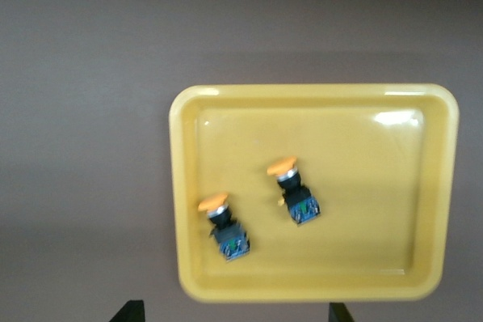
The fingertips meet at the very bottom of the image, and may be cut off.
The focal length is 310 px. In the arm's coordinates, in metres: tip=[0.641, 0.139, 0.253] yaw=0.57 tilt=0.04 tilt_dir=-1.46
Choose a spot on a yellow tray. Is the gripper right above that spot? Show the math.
Yellow tray: pixel (374, 146)
Going straight down, the gripper lands at: (253, 212)
Gap right in the image ~ 0.152 m
Gap up in the image ~ 0.084 m
Image right, in the arm's axes = (cos(yaw), sin(yaw)) = (cos(0.57), sin(0.57)) = (0.842, 0.540)
Image up, in the arm's axes = (-sin(yaw), cos(yaw)) = (-0.540, 0.842)
Move = gap right * image right + gap up * image up = 0.152 * (0.842, 0.540) + 0.084 * (-0.540, 0.842) = (0.083, 0.153) m
Goal = tip + move = (0.641, 0.139) + (0.083, 0.153) = (0.724, 0.292) m
Distance to move = sqrt(0.083**2 + 0.153**2) = 0.174 m
Lined up (within 0.02 m)? 0.174 >= 0.02, so no
